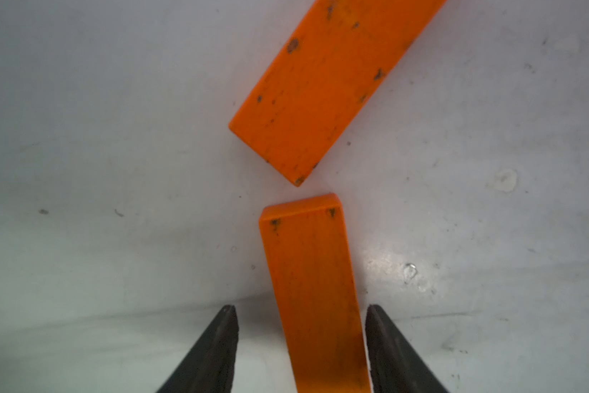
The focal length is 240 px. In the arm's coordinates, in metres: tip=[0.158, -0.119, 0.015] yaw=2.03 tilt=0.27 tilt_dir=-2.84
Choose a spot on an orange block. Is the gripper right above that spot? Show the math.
Orange block: at (311, 290)
Spot straight below the gripper: (295, 315)
Offset right in the image ≈ 0.006 m
Offset up in the image ≈ 0.017 m
Image right, in the arm's axes = (cos(yaw), sin(yaw)) = (cos(2.03), sin(2.03)) = (-0.443, 0.896)
Image up, in the arm's axes = (-sin(yaw), cos(yaw)) = (-0.896, -0.443)
Move = offset right × image right + offset up × image up = 0.006 × (-0.443, 0.896) + 0.017 × (-0.896, -0.443) = (-0.018, -0.002) m
New position = tip + move = (0.158, -0.119) + (-0.018, -0.002) = (0.140, -0.121) m
Length of the move = √((-0.018)² + (-0.002)²) = 0.018 m
Lined up (within 0.02 m)? 0.018 < 0.02, so yes
